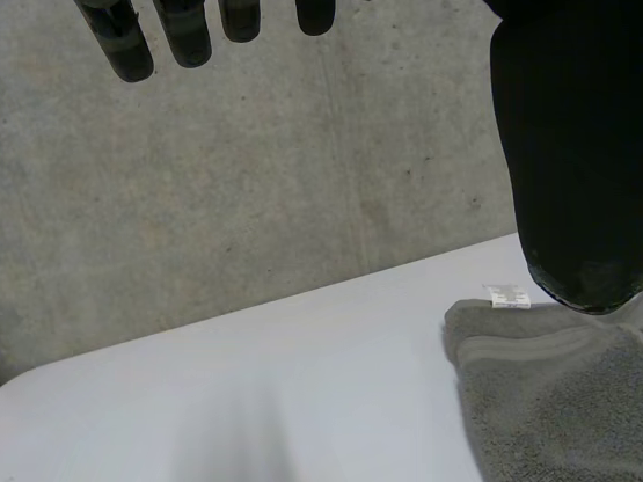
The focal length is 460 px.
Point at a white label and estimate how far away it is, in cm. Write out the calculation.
Location: (506, 296)
Endpoints: (491, 297), (528, 297)
Size in the image = 528 - 491 = 37 px
Real size: about 4.3 cm
Depth = focal length * real size / size in the image = 460 * 4.3 / 37 = 53.5 cm
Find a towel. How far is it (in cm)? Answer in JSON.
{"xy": [576, 397], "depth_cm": 37.4}
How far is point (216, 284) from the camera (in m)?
0.711
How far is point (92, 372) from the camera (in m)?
0.618
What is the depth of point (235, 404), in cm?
49.1
